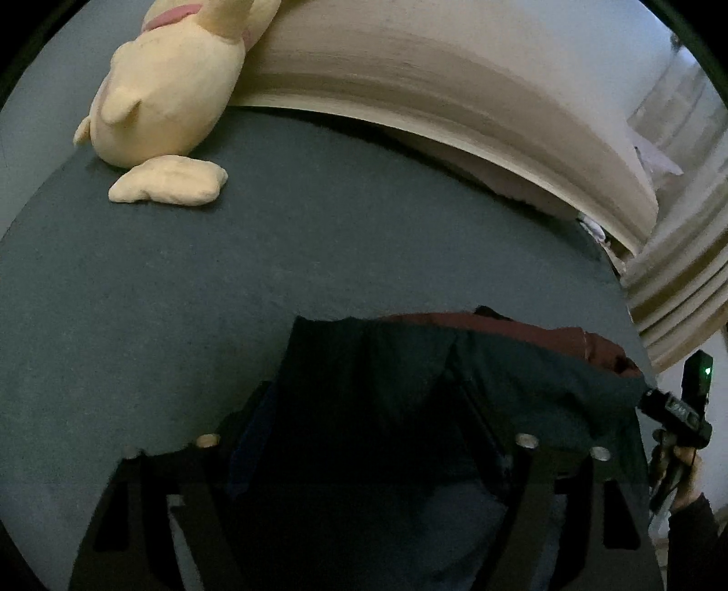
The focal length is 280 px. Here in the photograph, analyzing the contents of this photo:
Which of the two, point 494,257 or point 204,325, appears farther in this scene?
point 494,257

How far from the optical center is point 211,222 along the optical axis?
20.1cm

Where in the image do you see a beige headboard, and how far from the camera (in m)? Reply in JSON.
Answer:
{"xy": [455, 91], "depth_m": 0.293}

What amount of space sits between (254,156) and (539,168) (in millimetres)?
452

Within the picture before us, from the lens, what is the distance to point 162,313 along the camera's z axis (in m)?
0.15

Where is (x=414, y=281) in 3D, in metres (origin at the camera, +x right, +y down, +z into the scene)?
(0.046, -0.027, 0.249)

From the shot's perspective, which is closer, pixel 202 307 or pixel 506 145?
pixel 202 307

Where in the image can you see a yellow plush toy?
(169,96)

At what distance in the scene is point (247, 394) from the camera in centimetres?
14.9

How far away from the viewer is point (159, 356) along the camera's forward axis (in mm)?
137

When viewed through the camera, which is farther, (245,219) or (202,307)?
(245,219)

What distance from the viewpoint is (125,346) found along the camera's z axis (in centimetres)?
12.9

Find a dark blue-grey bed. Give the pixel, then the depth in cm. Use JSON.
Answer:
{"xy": [228, 273], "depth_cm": 18.4}

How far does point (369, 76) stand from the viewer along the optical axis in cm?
28.8

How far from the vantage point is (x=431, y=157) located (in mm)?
425

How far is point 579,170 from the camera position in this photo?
1.142 ft

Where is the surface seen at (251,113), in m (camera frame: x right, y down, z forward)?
(-0.172, -0.303, 0.325)

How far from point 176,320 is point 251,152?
0.742 ft

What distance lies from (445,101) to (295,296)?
358mm

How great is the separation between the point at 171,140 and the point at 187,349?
196mm

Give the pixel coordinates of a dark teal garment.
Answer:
(455,387)
